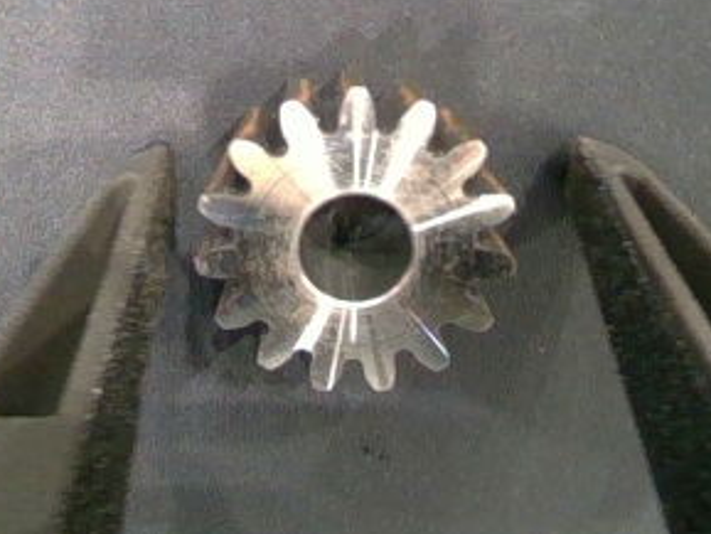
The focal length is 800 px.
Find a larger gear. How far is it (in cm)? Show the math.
Location: (350, 247)
Opposite edges: (216, 179), (475, 285)
Size in pixels = √((475 − 216)² + (285 − 179)²) = 280 px
True size ≈ 3.7 cm
Distance from the camera = focal length × true size / size in pixels = 800 × 3.7 / 280 = 10.6 cm
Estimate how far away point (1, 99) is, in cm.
12.5
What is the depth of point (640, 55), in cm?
11.9
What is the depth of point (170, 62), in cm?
12.2
